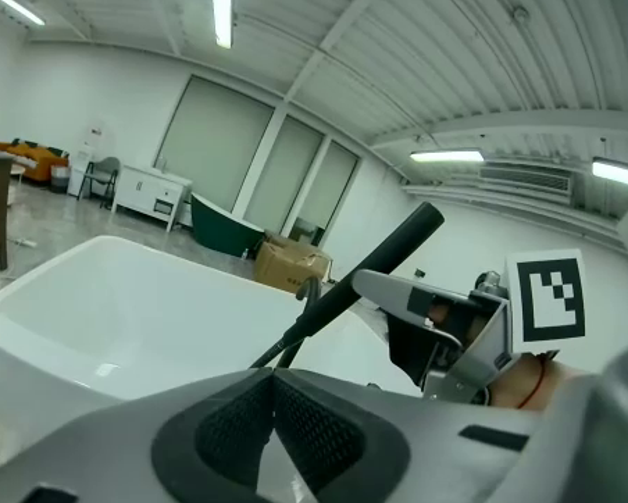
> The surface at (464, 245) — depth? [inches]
131.7
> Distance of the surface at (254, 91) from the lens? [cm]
312.0
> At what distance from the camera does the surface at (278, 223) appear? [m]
3.920
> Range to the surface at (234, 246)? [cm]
300.5
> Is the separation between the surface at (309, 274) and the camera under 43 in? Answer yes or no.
no
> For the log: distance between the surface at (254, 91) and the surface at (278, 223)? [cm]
244.7
